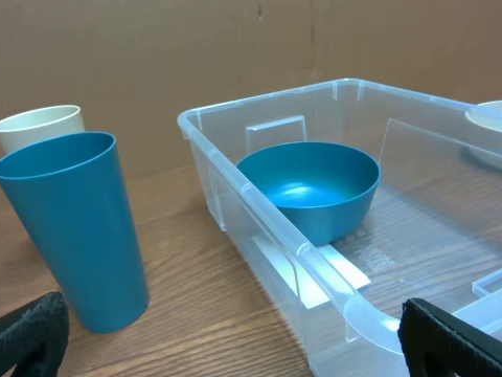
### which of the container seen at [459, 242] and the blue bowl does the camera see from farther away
The blue bowl.

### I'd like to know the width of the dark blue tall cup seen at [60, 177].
76 mm.

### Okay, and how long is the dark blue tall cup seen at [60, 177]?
178 mm.

